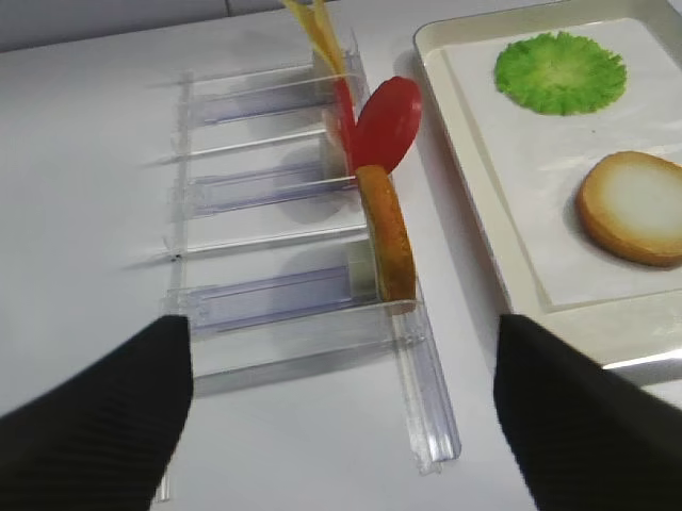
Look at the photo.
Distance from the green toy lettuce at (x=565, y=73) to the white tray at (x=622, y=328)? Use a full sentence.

A string stretched from the white tray at (x=622, y=328) to the green toy lettuce at (x=565, y=73) would measure 25.8 centimetres.

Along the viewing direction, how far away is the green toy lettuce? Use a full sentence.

The camera is separated from the green toy lettuce by 49.4 centimetres.

